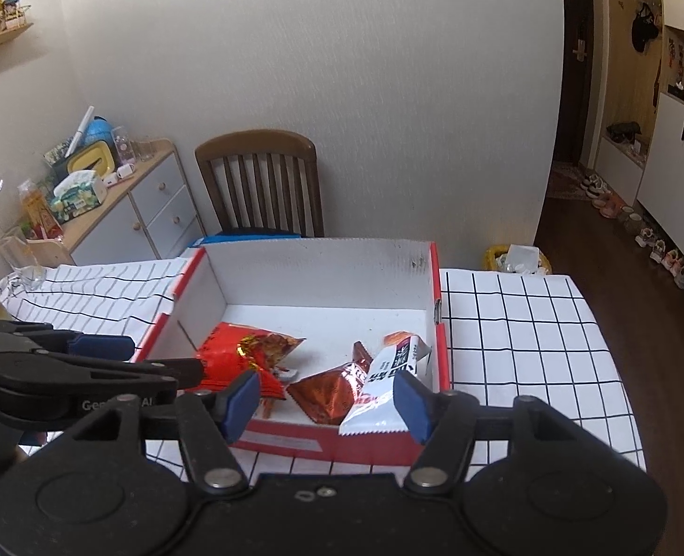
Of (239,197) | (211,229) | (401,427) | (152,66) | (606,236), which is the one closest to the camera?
(401,427)

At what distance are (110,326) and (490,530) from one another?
572mm

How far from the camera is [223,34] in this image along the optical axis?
2.627 ft

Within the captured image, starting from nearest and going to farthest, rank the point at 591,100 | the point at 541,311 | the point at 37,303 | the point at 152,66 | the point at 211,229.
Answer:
the point at 541,311, the point at 37,303, the point at 152,66, the point at 211,229, the point at 591,100

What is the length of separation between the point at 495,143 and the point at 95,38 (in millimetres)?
1393

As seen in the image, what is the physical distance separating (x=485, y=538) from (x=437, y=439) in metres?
0.031

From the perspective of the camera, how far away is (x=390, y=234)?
4.086ft

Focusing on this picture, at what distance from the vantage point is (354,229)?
124.6 centimetres

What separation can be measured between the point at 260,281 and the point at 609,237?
86.52 inches

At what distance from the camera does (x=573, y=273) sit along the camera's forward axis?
1510 mm

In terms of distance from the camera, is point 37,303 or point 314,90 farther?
point 314,90

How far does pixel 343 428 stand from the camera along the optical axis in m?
0.218

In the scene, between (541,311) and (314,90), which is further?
(314,90)

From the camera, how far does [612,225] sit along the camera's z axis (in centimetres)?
177.7

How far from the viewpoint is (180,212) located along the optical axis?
111.3cm

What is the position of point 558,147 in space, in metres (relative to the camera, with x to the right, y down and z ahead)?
(1.770, -1.088, 2.318)

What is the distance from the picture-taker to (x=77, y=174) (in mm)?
736

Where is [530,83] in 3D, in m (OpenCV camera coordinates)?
(0.566, -0.586, 0.813)

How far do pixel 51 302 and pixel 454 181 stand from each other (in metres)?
1.163

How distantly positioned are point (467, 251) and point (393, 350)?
42.59 inches

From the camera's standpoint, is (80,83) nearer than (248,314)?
No

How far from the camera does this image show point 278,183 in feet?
3.632

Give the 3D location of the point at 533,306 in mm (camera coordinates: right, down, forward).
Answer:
(257, 35, 419)
